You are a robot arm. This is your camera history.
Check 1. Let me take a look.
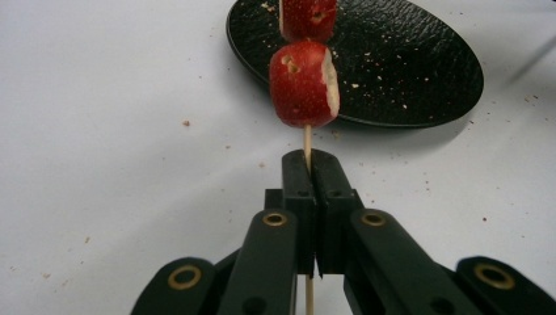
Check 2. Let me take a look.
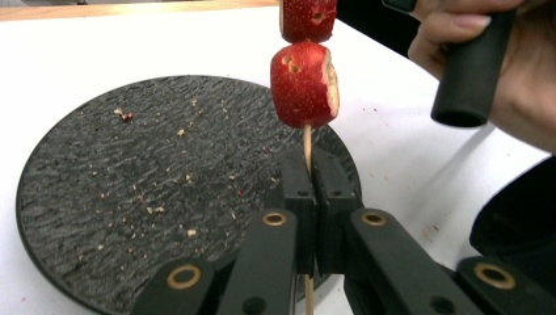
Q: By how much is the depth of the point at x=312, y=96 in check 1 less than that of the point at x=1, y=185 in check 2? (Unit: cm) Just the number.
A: 8.4
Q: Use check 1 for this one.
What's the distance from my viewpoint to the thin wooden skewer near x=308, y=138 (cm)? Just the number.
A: 9.9
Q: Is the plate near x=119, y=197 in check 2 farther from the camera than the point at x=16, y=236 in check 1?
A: yes
